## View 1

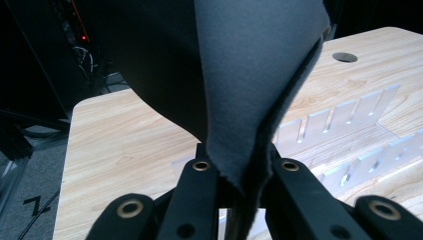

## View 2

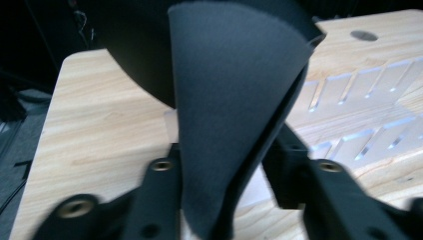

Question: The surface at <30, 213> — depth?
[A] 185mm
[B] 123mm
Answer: [A]

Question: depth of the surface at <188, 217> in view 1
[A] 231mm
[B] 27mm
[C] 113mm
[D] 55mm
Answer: [D]

